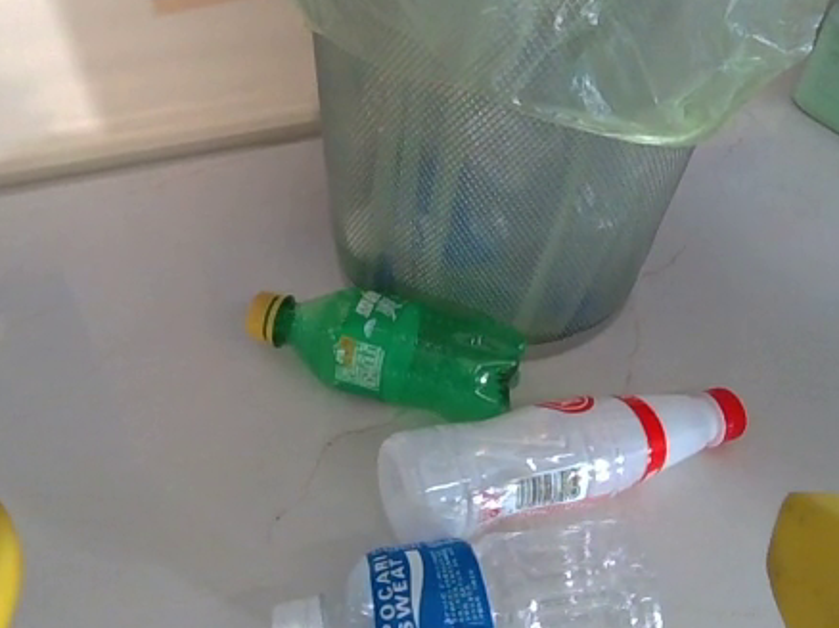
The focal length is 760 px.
In top-left-origin pixel coordinates, would checking whether the y of the Pocari Sweat bottle at (441, 621) exceeds the y of the red cap at (730, 404) return true? yes
Consider two statements: the red cap at (730, 404) is to the right of the green bottle at (372, 343), and the red cap at (730, 404) is to the left of the green bottle at (372, 343). Which statement fails, the second claim or the first claim? the second claim
Pushing the red cap at (730, 404) away from the Pocari Sweat bottle at (441, 621): left or right, camera view? right
